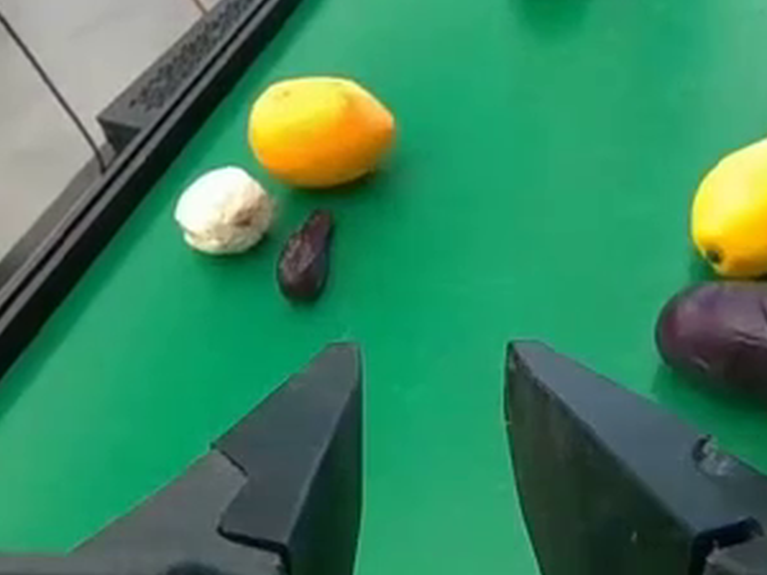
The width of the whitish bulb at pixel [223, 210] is 46mm.
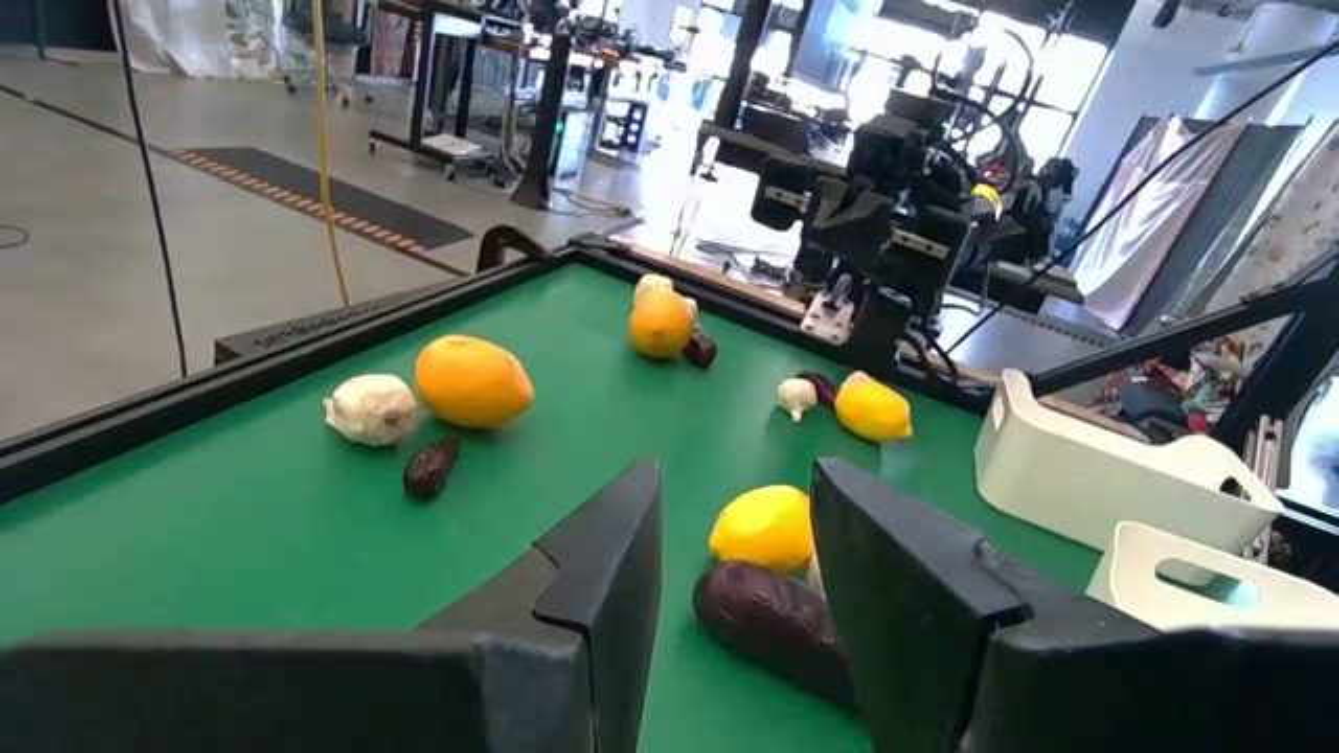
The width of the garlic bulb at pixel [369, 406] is 49mm.
